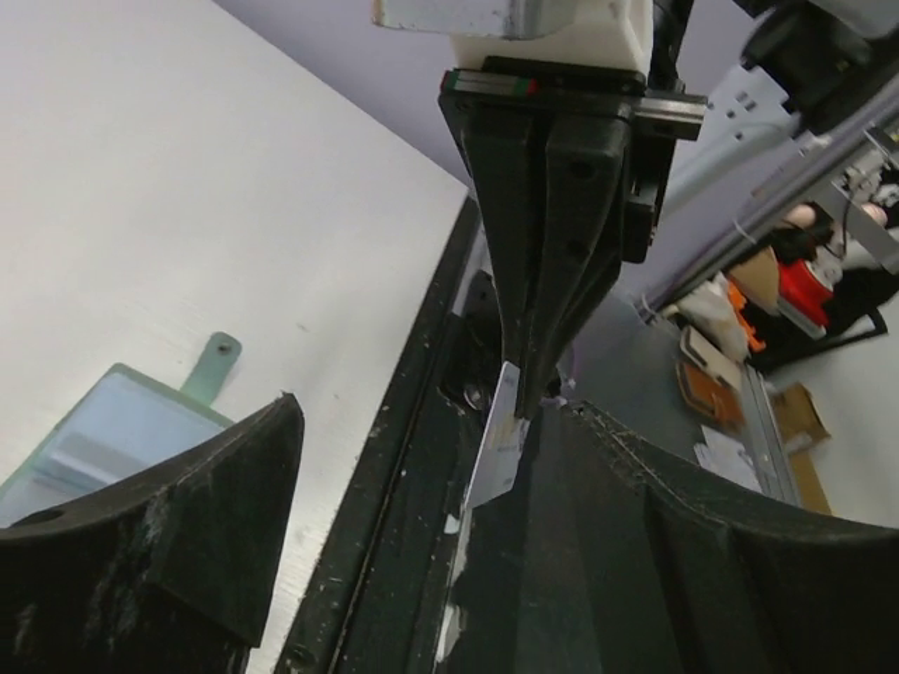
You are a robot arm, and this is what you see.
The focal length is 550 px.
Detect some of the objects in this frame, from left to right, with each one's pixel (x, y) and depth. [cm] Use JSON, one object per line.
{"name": "white paper sheet", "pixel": [719, 454], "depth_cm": 71.9}
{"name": "brown cardboard box", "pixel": [757, 278], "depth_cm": 98.2}
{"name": "brown cardboard box", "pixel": [801, 427], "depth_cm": 247.4}

